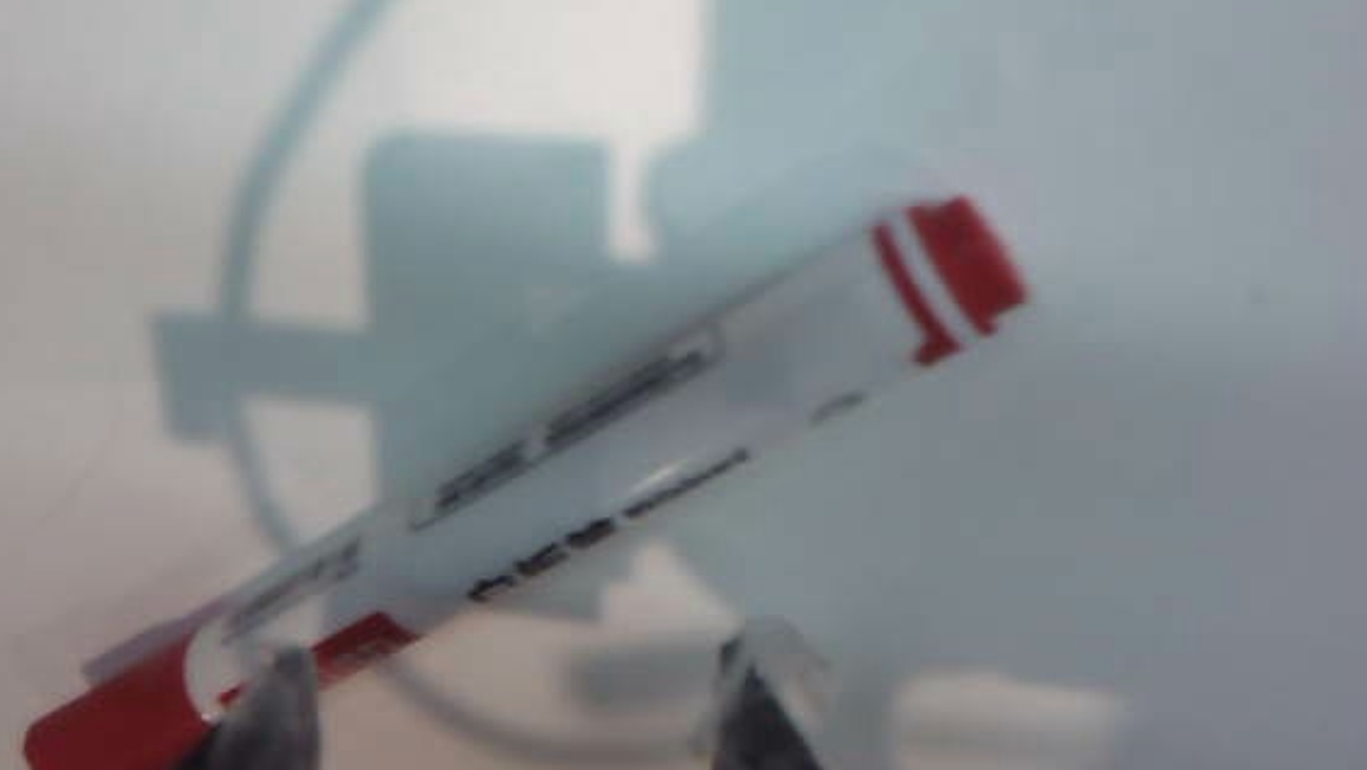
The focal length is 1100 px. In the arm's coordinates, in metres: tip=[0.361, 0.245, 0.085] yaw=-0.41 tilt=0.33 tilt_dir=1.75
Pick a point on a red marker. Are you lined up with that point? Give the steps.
Red marker: at (523, 499)
Going straight down, the gripper lands at: (590, 498)
Error right in the image ≈ -0.008 m
Error up in the image ≈ -0.001 m
Image right, in the arm's axes = (cos(yaw), sin(yaw)) = (cos(-0.41), sin(-0.41)) = (0.917, -0.399)
Image up, in the arm's axes = (-sin(yaw), cos(yaw)) = (0.399, 0.917)
Move = error right · image right + error up · image up = -0.008 · (0.917, -0.399) + (-0.001) · (0.399, 0.917) = (-0.008, 0.002) m
Target = tip + move = (0.361, 0.245) + (-0.008, 0.002) = (0.353, 0.247) m
Distance to move = √((-0.008)² + 0.002²) = 0.008 m
Lined up (within 0.02 m)? 0.008 < 0.02, so yes
